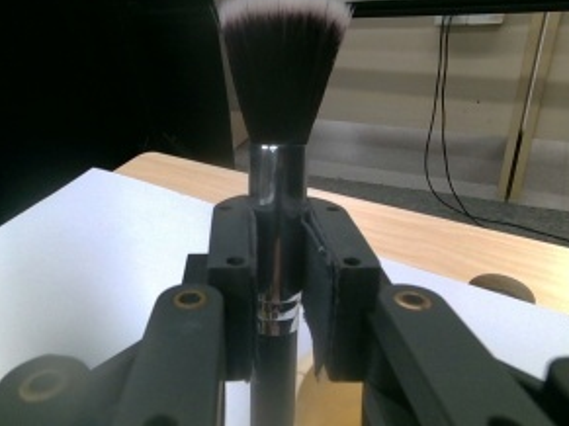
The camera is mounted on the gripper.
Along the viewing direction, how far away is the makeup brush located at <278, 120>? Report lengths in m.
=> Around 0.077 m
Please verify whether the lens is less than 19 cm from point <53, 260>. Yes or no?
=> No
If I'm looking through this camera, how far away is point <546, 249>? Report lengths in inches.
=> Around 16.5 in
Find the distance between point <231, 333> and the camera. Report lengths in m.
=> Around 0.076 m
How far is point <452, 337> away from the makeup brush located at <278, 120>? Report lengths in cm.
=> Around 4.5 cm
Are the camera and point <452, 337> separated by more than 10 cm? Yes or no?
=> No
